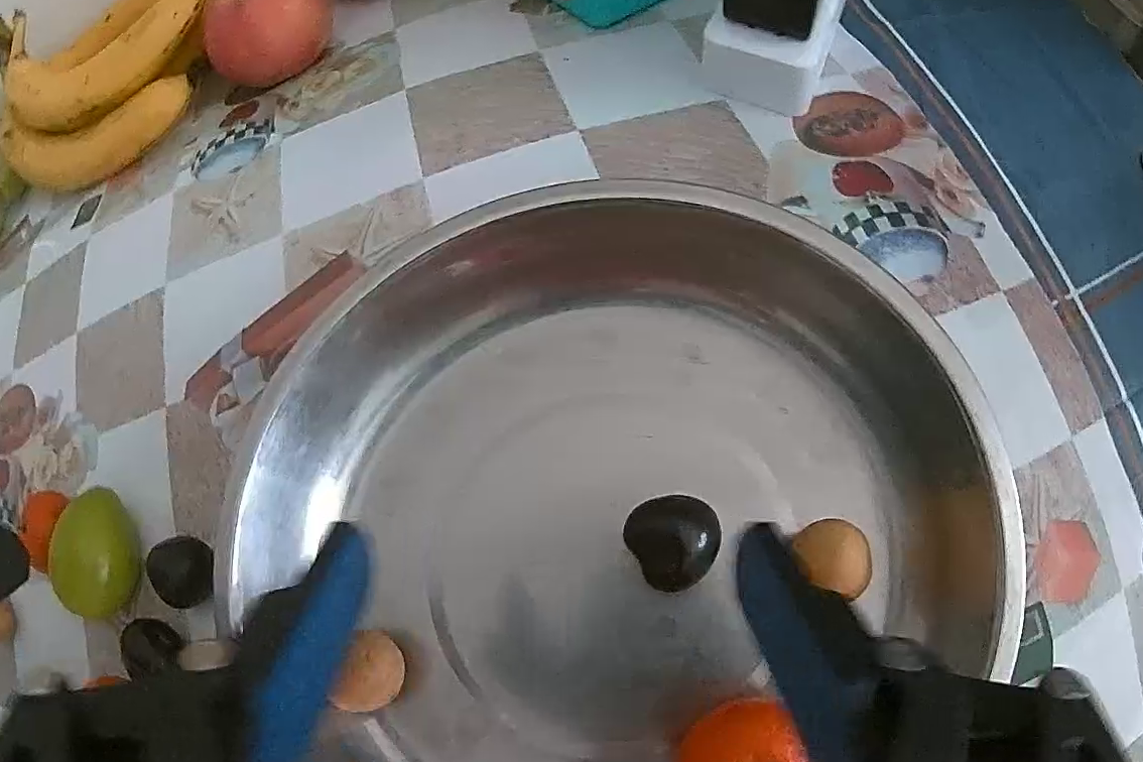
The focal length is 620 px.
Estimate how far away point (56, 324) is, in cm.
25.8
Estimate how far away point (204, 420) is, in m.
0.220
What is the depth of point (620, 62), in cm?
25.5
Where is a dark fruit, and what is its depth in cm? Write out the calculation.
Location: (672, 541)
Edges: (636, 562), (716, 516)
Size in the image = √((716 − 636)² + (562 − 516)²) = 92 px
Actual size ≈ 2.5 cm
Depth = focal length × actual size / size in the image = 620 × 2.5 / 92 = 16.8 cm
